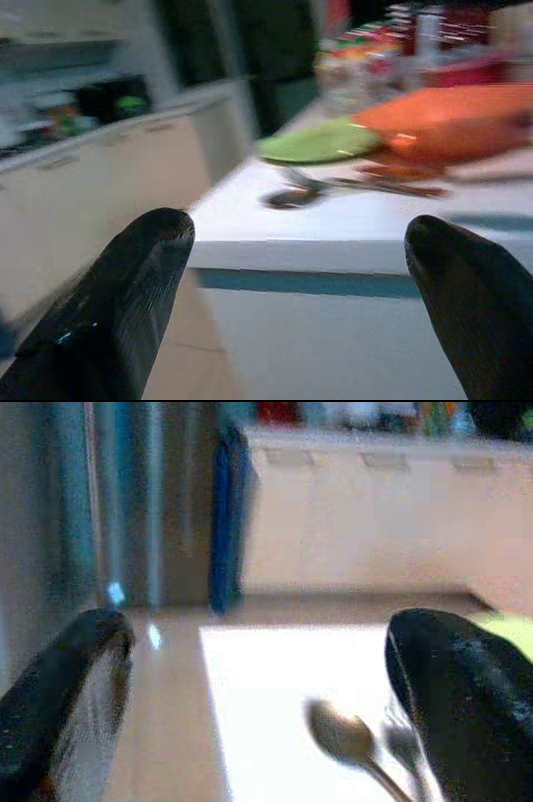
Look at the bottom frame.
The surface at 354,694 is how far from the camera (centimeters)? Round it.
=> ~36 centimeters
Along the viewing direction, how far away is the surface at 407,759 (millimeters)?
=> ~309 millimeters
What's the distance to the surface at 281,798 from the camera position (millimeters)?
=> ~273 millimeters
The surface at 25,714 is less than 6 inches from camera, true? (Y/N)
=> Y
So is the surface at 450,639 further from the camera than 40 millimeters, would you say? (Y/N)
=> Y
